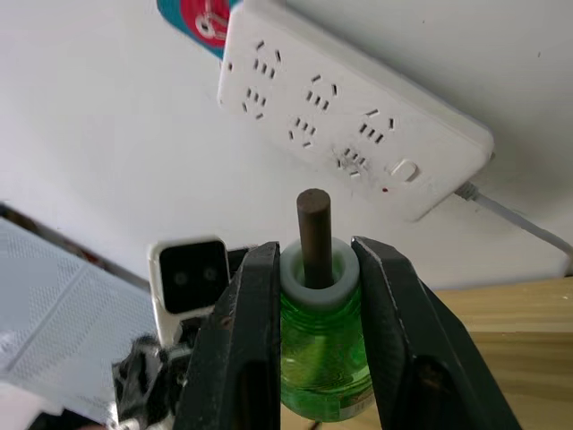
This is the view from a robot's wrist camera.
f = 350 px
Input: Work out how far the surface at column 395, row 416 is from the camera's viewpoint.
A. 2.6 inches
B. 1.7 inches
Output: A
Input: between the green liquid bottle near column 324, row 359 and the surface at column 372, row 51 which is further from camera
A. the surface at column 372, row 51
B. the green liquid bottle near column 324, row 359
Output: A
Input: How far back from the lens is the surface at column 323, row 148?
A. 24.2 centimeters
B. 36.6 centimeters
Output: A
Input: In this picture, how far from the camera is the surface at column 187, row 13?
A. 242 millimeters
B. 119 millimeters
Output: A
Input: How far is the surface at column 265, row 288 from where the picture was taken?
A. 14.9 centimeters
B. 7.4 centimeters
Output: B
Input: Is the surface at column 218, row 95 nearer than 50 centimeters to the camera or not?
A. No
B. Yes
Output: B
